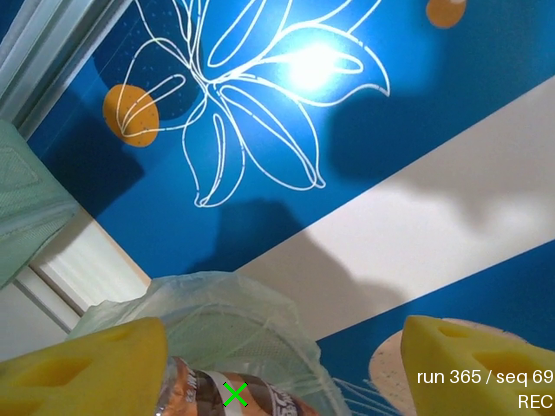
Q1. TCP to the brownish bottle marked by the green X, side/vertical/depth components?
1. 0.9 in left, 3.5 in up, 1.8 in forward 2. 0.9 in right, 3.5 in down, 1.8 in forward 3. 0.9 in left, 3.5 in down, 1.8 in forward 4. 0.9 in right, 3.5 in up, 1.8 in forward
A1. 3. 0.9 in left, 3.5 in down, 1.8 in forward

